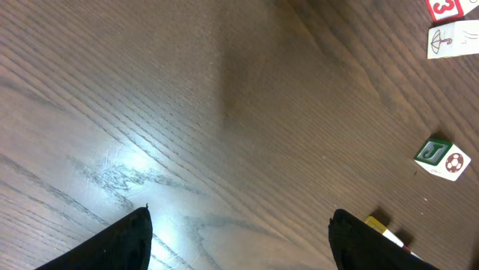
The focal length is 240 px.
Operator: How far forward of the tool tip is the frog-marked block, along the tool axis? Answer in a sentence.
Robot: The frog-marked block is 0.145 meters ahead.
Operator: So is the frog-marked block left of the fingers, or right of them? Tell me briefly.
Robot: Hmm, right.
